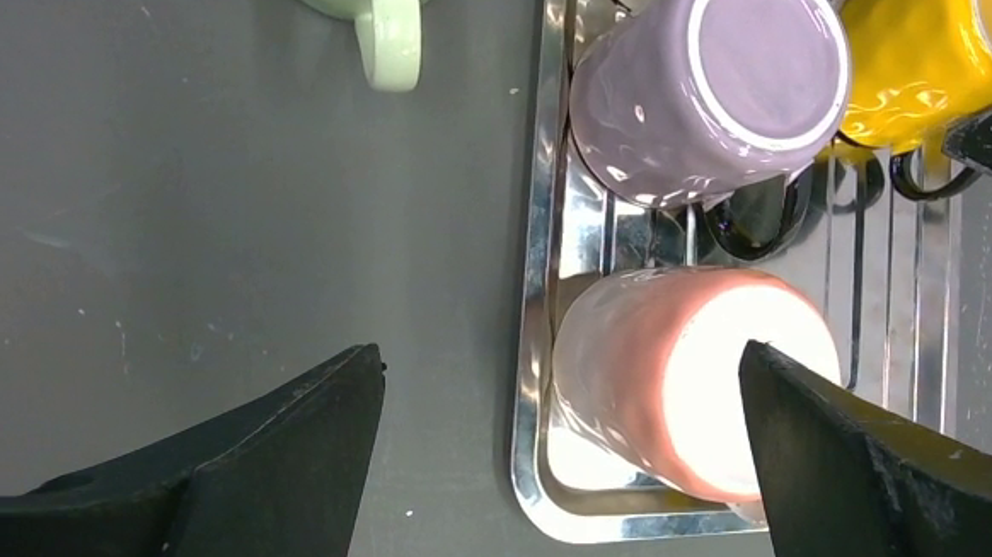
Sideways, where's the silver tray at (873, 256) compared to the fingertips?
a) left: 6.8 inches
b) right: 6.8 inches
b) right: 6.8 inches
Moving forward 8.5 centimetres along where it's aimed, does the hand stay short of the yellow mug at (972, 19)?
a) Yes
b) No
a) Yes
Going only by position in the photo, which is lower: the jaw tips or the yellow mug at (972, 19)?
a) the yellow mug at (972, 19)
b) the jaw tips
b) the jaw tips
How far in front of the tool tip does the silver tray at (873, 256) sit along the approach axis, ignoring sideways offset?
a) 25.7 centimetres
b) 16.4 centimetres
b) 16.4 centimetres
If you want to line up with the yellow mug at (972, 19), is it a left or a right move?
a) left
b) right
b) right
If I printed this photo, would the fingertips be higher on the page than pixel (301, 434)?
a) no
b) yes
b) yes
